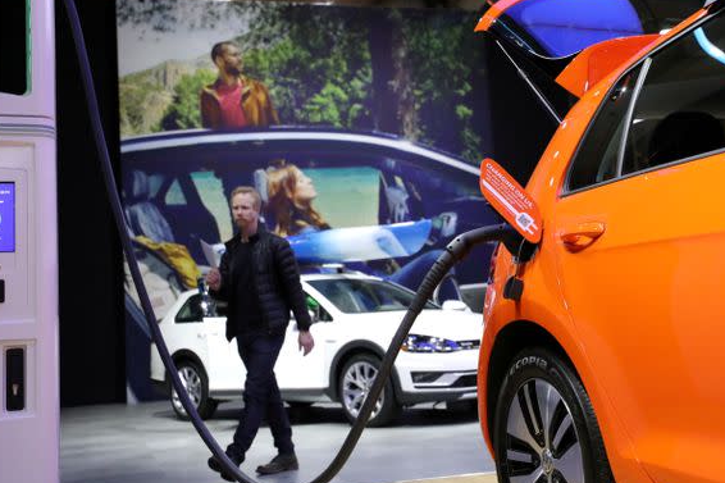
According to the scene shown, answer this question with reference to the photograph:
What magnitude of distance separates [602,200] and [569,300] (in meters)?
0.28

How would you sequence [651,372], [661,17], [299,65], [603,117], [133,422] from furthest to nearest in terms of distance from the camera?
[299,65], [133,422], [661,17], [603,117], [651,372]

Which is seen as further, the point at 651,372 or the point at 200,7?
the point at 200,7

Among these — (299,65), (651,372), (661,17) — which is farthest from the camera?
(299,65)

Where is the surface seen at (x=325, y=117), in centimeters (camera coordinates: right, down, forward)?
(-41, -139, 1040)

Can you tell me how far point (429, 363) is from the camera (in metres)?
7.12

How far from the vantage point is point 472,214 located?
10695 millimetres

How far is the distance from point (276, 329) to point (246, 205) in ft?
2.49

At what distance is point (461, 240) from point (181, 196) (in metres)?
7.35

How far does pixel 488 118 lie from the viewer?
11.0 metres

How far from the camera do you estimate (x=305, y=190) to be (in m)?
10.2

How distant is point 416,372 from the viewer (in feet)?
23.5

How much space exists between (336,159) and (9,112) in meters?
7.36

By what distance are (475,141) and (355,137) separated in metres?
1.48

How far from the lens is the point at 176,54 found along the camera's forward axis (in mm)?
10043

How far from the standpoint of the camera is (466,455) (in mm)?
5827

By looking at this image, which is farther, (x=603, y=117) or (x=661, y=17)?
(x=661, y=17)

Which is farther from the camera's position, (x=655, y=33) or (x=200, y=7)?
(x=200, y=7)

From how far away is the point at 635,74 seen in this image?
2.56 meters

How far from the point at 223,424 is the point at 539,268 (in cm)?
611

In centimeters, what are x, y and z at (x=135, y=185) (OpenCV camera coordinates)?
(-241, -60, 992)

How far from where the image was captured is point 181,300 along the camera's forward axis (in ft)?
28.6

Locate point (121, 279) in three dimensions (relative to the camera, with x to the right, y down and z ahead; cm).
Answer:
(-266, 42, 1035)
